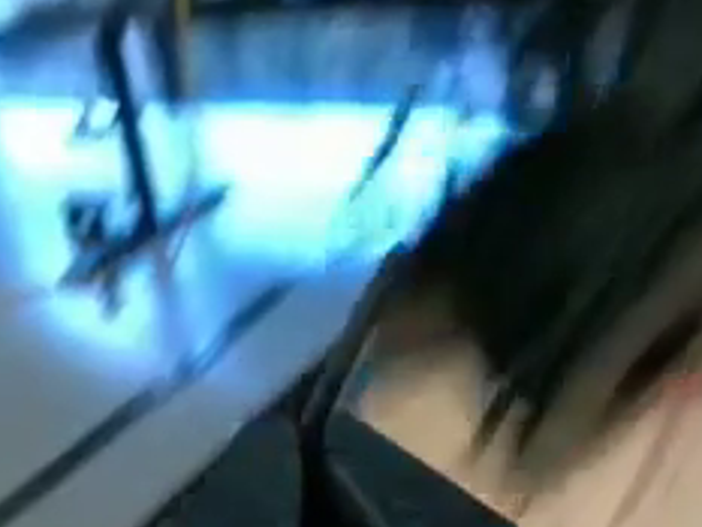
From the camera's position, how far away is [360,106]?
12.454ft

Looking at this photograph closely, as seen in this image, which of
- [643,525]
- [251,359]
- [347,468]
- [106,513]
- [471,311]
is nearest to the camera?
[347,468]

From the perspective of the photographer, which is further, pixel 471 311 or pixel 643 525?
pixel 643 525

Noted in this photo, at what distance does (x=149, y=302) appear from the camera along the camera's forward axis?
8.922 ft

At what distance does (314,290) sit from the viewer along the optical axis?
8.888 ft

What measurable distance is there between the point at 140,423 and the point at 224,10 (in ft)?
3.148

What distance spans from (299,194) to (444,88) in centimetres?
70.4

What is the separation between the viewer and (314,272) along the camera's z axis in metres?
2.811

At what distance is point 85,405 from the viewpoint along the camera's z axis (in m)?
2.239

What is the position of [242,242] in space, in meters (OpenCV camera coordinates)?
(-0.349, -0.064, 3.038)

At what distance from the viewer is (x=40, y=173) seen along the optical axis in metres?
3.832

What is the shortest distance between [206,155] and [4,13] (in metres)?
1.270

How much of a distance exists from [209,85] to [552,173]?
3.902 m

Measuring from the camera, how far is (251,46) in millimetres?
3862

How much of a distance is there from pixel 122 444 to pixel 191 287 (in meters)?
0.789

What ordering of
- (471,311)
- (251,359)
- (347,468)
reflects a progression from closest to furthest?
(347,468), (471,311), (251,359)

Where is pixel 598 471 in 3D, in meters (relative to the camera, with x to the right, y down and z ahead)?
(0.127, 0.110, 0.538)

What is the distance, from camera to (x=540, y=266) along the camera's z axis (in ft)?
0.538

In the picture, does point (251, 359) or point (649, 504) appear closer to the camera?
point (649, 504)

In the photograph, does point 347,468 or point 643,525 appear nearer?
point 347,468

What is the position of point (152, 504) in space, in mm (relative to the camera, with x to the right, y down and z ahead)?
(-397, 478, 1880)

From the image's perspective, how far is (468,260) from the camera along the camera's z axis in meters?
0.166

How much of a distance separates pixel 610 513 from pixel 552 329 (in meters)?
0.378
